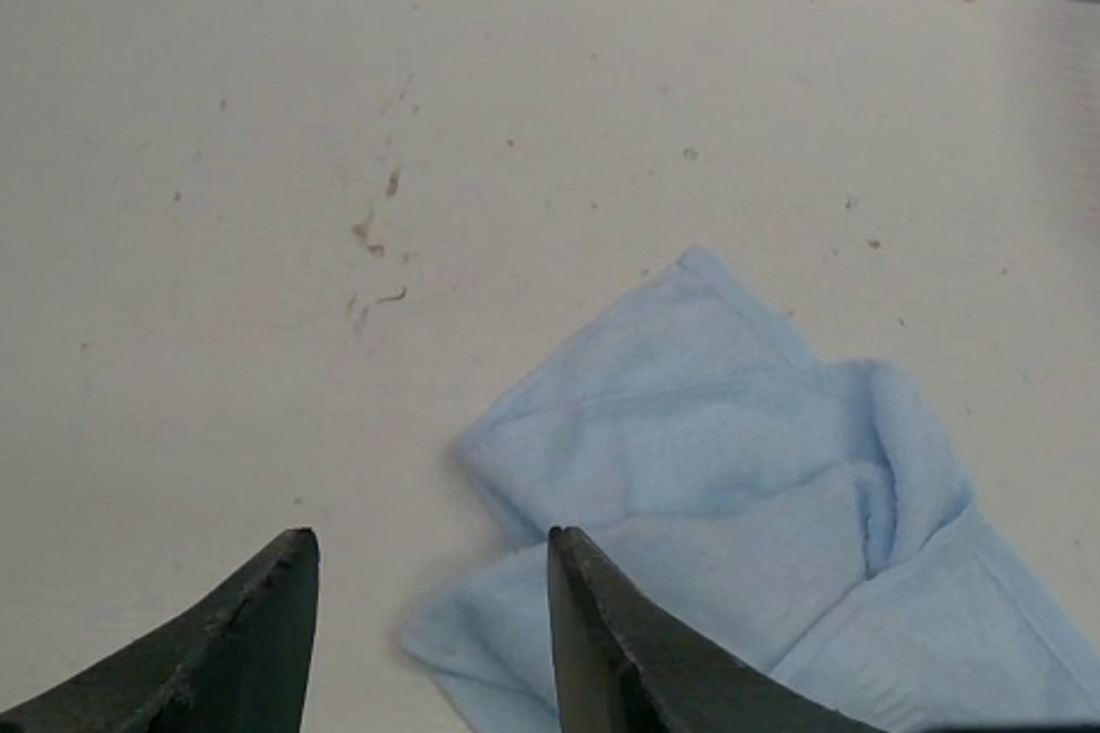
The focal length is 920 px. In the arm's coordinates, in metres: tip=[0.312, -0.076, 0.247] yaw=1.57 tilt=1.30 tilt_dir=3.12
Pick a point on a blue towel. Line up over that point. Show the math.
Blue towel: at (785, 499)
Where the gripper would land: (412, 714)
Gap right in the image ≈ 0.166 m
Gap up in the image ≈ 0.094 m
Image right, in the arm's axes = (cos(yaw), sin(yaw)) = (cos(1.57), sin(1.57)) = (0.001, 1.000)
Image up, in the arm's axes = (-sin(yaw), cos(yaw)) = (-1.000, 0.001)
Move = gap right · image right + gap up · image up = 0.166 · (0.001, 1.000) + 0.094 · (-1.000, 0.001) = (-0.094, 0.166) m
Goal = tip + move = (0.312, -0.076) + (-0.094, 0.166) = (0.218, 0.090) m
Length of the move = √((-0.094)² + 0.166²) = 0.191 m
Lined up already (within 0.02 m)? 0.191 ≥ 0.02, so no
